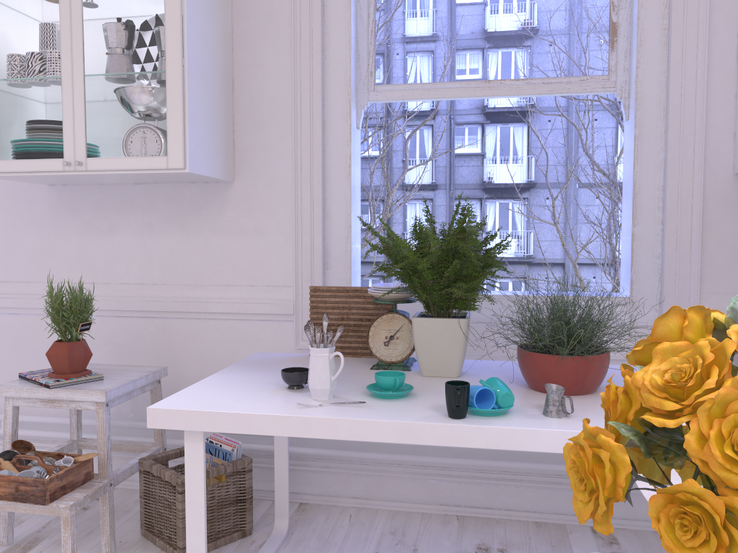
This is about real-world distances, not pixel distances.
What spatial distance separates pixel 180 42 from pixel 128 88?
9.3 inches

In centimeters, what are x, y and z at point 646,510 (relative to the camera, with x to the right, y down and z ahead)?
(98, 83, 227)

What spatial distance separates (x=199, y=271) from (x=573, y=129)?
3.95 m

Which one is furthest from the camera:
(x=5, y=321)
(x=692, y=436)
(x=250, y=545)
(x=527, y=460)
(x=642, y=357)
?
(x=5, y=321)

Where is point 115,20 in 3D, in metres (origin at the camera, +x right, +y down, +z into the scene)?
(-0.84, -0.85, 2.12)

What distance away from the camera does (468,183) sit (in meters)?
5.62

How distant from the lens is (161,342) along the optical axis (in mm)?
2603

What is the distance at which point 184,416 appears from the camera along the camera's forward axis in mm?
1492

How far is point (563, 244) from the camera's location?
154 inches

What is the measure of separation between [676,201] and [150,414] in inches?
71.7

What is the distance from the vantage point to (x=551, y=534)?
2195mm

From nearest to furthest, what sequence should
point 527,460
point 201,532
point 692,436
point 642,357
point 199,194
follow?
point 692,436
point 642,357
point 201,532
point 527,460
point 199,194

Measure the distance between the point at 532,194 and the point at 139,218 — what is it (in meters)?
3.78

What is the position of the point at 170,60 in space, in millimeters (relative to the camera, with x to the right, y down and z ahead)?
(-652, -712, 2100)

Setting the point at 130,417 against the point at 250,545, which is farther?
the point at 130,417

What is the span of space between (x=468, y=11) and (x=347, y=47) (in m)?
0.48

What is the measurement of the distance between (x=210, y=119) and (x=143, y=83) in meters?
0.26

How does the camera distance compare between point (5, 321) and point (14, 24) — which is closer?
point (14, 24)

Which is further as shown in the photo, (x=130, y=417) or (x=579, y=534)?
(x=130, y=417)

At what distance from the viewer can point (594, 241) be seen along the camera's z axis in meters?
5.45

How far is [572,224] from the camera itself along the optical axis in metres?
5.48

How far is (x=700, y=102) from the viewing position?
2.16 m

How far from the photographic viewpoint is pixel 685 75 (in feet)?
7.13
